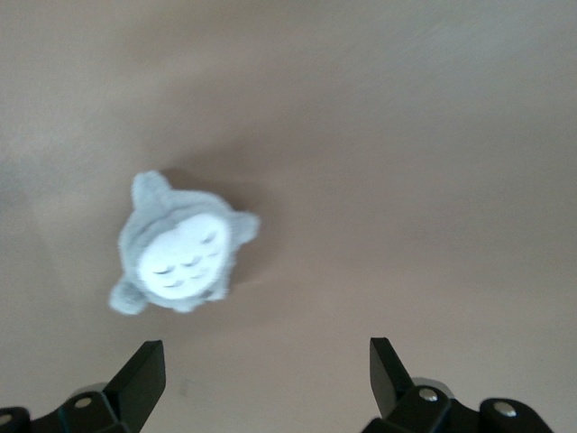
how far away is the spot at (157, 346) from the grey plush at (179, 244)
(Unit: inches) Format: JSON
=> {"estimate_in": 4.4}
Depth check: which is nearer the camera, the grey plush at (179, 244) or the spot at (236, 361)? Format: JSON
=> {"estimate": "grey plush at (179, 244)"}
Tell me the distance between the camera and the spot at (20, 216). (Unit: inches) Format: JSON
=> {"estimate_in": 11.9}
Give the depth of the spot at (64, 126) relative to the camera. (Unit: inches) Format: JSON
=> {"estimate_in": 11.1}
